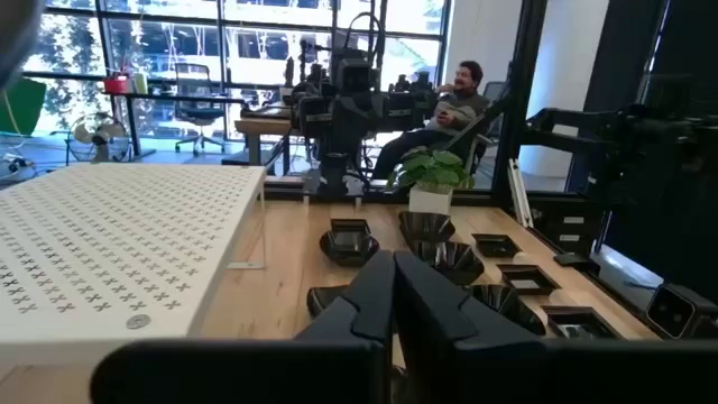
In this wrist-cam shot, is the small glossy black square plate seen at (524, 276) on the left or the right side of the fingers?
right
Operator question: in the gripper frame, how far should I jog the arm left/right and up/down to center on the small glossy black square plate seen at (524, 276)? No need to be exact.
right 0.21 metres, then down 0.21 metres
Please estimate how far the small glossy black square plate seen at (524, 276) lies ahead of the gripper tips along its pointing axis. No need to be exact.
approximately 0.34 metres
